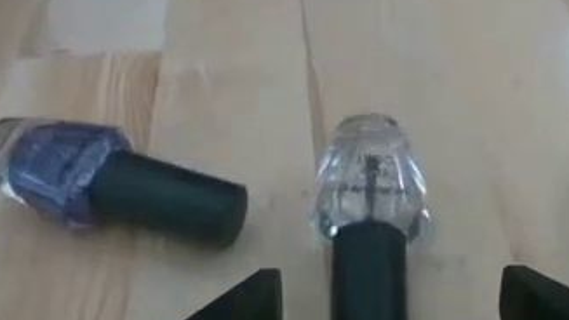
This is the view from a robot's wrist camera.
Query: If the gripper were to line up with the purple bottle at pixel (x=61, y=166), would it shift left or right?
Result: left
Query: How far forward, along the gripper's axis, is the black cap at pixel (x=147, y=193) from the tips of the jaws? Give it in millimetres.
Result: about 22 millimetres
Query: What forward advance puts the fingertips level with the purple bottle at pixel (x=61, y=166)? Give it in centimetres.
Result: about 2.5 centimetres
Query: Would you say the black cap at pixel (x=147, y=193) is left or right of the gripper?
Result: left
